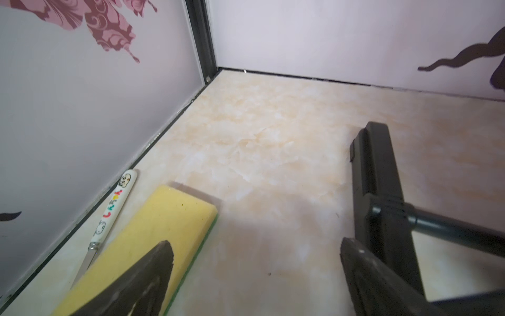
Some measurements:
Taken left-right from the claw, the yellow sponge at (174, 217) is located 8 cm left.
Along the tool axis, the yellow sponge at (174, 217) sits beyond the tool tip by 6 cm.
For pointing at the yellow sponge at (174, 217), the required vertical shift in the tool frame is down.
